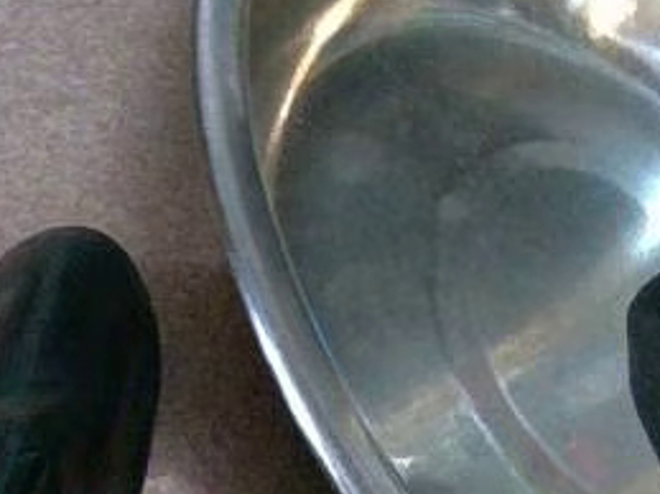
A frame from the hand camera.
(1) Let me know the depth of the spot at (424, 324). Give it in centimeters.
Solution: 14.6 cm.
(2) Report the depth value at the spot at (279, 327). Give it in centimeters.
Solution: 8.7 cm.
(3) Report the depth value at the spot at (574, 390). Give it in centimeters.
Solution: 15.2 cm.
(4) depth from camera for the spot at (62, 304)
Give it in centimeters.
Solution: 8.5 cm.
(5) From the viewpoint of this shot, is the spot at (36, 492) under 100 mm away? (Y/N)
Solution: Y.
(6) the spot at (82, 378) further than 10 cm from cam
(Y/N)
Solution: N.
